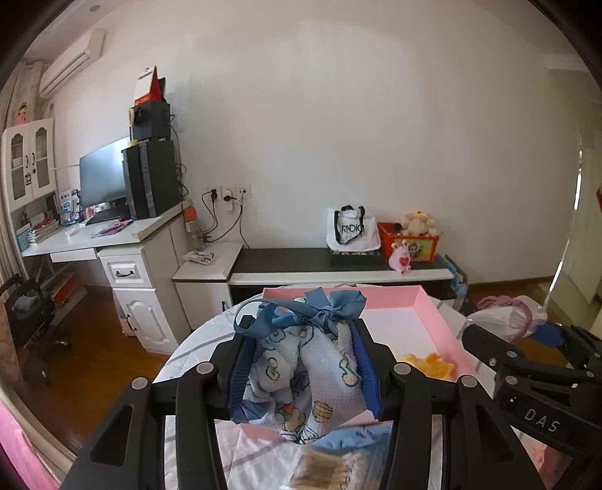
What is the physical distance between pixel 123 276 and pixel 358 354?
1279 mm

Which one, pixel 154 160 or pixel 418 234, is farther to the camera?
pixel 418 234

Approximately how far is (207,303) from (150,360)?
60.1 centimetres

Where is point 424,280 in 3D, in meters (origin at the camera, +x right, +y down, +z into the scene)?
(0.690, 0.096, 1.173)

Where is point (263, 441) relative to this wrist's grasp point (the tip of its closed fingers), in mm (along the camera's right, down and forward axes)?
(-43, 183, 99)

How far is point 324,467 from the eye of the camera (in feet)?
0.613

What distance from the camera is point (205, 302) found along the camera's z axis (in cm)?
121.7

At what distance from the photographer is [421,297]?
1.353 ft

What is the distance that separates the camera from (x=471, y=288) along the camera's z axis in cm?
156.6

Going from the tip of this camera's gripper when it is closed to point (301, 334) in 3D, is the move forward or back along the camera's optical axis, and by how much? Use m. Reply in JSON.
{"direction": "back", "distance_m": 0.027}

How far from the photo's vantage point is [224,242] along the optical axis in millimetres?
1521

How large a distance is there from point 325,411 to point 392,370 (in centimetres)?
3.4

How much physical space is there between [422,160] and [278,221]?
38.54 inches

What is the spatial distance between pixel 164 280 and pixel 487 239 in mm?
2223

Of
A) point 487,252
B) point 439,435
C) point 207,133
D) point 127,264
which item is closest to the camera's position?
point 439,435

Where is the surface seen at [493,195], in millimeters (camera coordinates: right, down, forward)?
(1431, -502, 1260)

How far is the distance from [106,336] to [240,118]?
1.819m

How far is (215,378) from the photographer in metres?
0.071

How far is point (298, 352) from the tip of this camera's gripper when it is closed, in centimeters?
3.2

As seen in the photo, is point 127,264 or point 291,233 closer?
point 127,264

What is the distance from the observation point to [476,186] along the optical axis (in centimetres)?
124.5

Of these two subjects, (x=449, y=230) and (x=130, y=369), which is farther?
(x=449, y=230)

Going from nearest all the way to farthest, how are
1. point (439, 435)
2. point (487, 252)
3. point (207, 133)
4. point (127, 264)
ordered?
point (439, 435), point (127, 264), point (207, 133), point (487, 252)

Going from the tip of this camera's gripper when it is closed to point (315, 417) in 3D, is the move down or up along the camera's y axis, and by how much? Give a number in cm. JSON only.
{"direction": "down", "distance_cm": 3.0}

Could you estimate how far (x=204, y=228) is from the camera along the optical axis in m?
1.460

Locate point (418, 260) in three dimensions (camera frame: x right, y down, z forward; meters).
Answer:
(0.720, -0.017, 1.298)

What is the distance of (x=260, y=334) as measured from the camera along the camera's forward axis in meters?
0.097
